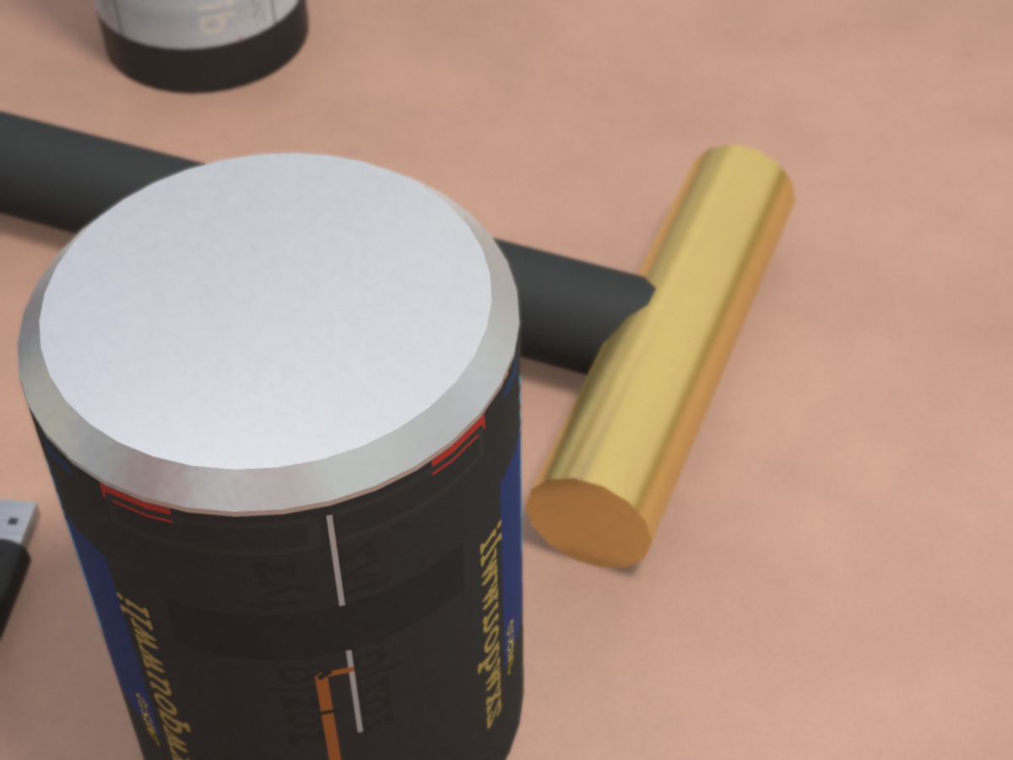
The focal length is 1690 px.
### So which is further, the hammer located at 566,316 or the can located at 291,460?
hammer

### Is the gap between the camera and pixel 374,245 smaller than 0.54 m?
yes

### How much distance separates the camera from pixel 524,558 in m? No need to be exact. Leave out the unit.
0.35

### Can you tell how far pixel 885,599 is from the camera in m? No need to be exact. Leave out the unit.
0.34

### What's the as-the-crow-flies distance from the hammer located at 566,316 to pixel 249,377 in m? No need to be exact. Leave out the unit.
0.14

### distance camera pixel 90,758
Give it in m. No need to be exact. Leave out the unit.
0.32

